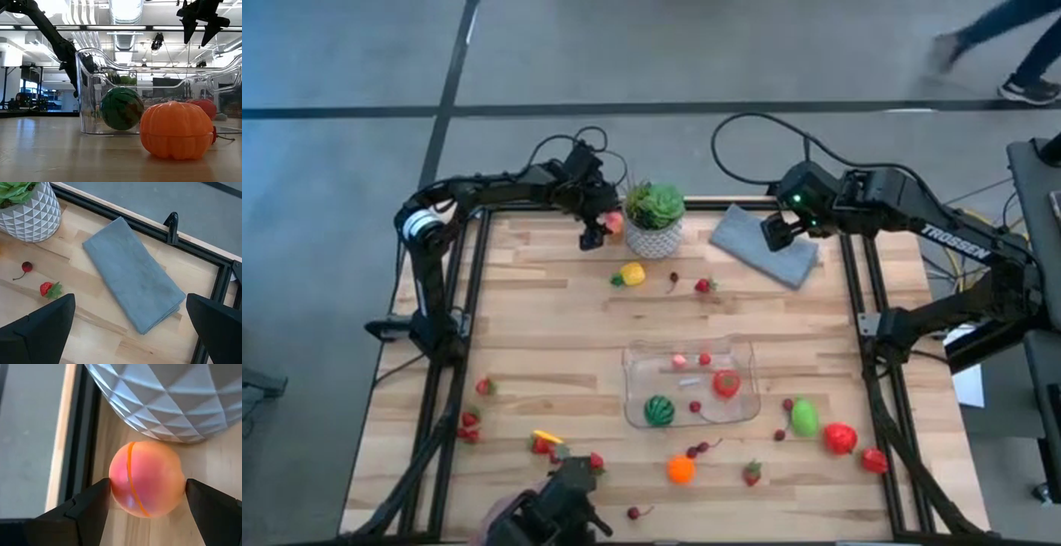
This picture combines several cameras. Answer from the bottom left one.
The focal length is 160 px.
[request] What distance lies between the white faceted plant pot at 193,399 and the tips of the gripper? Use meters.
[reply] 0.064 meters.
